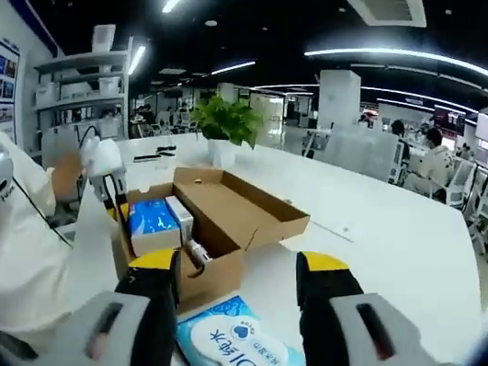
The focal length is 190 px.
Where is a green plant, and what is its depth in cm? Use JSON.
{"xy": [223, 120], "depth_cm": 85.0}
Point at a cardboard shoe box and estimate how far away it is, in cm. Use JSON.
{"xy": [240, 218], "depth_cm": 35.4}
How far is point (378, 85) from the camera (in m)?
3.873
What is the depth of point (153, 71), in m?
4.667
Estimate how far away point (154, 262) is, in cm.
8.9
